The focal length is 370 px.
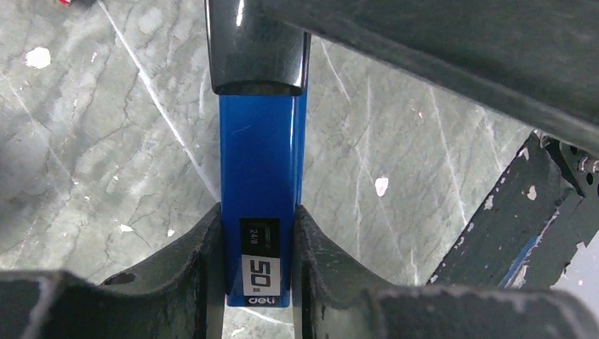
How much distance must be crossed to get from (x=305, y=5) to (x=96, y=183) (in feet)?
0.362

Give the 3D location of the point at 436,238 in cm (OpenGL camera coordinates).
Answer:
(8.2, -4.1, -22.4)

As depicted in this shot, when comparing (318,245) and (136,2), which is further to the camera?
(136,2)

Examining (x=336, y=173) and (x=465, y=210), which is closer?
(x=336, y=173)

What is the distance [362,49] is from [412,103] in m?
0.140

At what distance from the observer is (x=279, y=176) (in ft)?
0.365

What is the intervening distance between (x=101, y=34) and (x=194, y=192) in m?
0.069

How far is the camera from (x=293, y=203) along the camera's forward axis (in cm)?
11.6

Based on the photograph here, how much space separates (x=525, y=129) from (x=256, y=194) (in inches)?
8.05

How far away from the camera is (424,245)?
22.0 cm

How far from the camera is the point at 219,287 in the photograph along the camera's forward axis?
0.109 meters

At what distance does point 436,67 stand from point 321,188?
121mm

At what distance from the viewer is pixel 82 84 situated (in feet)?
0.411

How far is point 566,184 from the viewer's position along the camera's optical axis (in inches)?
10.65

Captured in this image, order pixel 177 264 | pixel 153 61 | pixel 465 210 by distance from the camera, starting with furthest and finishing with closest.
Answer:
pixel 465 210
pixel 153 61
pixel 177 264

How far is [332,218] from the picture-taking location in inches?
7.34

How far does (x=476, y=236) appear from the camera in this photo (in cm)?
23.9

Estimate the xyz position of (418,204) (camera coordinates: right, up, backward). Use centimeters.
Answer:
(6.7, -2.0, -21.1)

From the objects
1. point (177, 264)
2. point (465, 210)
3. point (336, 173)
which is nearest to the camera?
point (177, 264)

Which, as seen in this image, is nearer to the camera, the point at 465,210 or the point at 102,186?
the point at 102,186

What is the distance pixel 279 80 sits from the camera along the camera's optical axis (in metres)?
0.097

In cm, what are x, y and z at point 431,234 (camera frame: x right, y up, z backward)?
(7.8, -3.8, -22.1)
